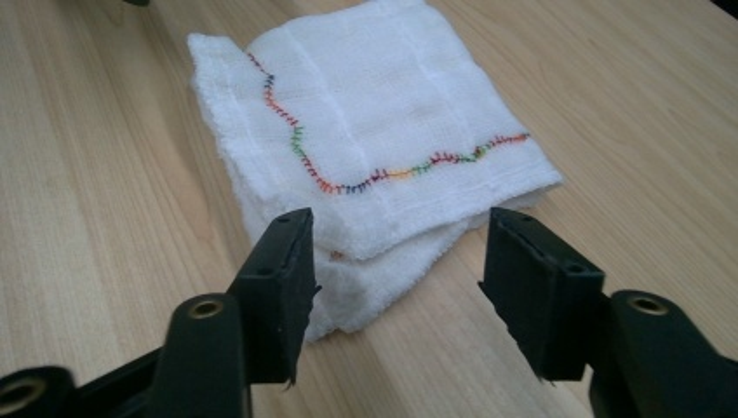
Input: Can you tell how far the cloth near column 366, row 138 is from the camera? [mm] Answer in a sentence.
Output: The cloth near column 366, row 138 appears at a camera distance of 163 mm.
